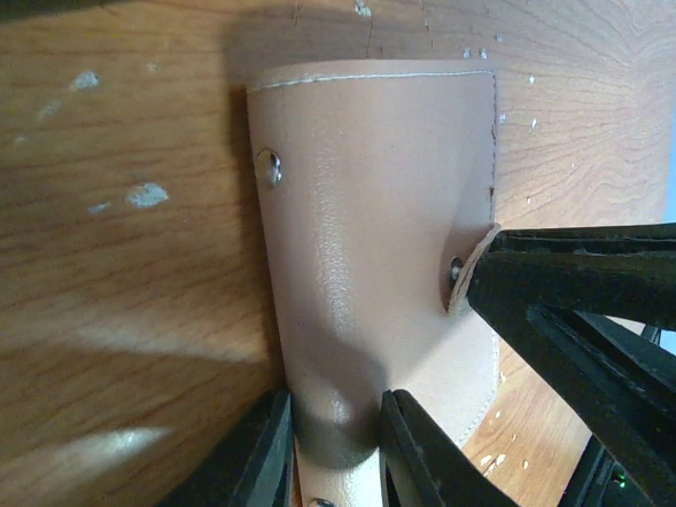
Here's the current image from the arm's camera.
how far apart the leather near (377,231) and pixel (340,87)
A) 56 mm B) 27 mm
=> B
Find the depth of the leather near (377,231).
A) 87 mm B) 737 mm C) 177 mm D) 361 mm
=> A
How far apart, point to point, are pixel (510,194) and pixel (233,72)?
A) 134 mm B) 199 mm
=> A
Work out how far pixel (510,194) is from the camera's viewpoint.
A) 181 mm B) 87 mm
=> A
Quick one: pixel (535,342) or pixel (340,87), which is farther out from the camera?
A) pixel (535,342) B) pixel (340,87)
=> A
